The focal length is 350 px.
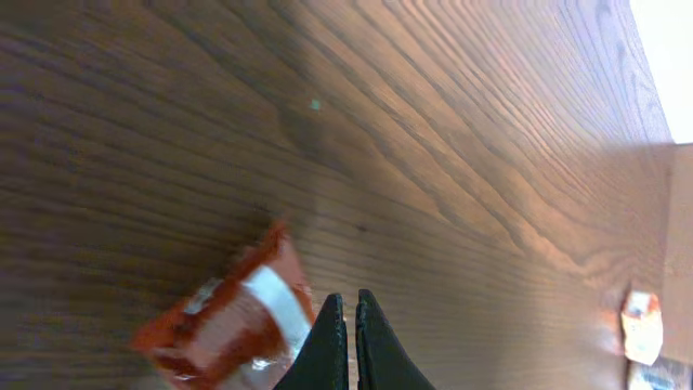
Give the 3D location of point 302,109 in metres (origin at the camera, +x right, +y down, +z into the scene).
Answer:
(-0.014, -0.030, 0.124)

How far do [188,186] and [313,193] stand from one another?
0.044 meters

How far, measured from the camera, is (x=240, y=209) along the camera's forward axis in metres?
0.110

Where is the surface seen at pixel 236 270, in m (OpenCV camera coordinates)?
(-0.031, 0.023, 0.103)

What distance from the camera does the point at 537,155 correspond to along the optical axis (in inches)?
10.23

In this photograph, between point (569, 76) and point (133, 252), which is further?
point (569, 76)

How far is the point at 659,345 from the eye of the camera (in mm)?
442

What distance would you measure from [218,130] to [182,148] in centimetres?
1.2

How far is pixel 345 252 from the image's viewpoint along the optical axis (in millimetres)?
139

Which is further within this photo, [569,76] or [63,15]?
[569,76]

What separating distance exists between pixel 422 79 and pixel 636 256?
0.521 m

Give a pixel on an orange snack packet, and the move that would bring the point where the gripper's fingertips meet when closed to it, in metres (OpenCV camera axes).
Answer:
[226, 324], offset (-0.032, 0.001, 0.001)

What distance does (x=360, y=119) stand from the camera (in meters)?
0.142

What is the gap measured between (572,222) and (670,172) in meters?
0.567

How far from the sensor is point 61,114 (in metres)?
0.081

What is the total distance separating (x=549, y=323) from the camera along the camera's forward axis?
284mm

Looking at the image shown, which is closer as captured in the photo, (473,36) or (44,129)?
(44,129)

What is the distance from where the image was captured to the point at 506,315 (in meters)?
0.232
